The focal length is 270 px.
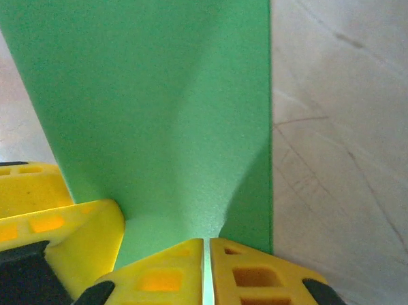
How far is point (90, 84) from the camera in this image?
91mm

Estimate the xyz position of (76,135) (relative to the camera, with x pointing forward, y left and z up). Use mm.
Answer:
(107, 51, 7)

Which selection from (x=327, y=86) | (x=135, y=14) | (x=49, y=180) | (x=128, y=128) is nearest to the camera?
(x=327, y=86)

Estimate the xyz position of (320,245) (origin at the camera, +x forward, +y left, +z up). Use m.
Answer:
(0.065, -0.029, -0.023)

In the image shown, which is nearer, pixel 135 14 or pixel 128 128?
pixel 135 14

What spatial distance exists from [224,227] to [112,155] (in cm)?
5.0

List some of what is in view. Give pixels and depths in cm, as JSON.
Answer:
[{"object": "sheet", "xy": [158, 111], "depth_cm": 8.0}]

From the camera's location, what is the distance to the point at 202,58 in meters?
0.063

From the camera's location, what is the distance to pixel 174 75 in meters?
0.071

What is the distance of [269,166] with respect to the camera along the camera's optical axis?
65 mm

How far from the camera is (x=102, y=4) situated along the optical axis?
74 mm

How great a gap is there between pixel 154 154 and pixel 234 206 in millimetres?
32

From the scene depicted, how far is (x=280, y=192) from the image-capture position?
0.216 ft

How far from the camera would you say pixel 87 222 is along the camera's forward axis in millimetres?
89

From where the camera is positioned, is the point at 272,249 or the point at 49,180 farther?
the point at 49,180

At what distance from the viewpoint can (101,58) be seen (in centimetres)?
8.3

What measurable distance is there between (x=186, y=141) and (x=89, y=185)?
62 millimetres

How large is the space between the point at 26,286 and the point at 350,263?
0.282 ft
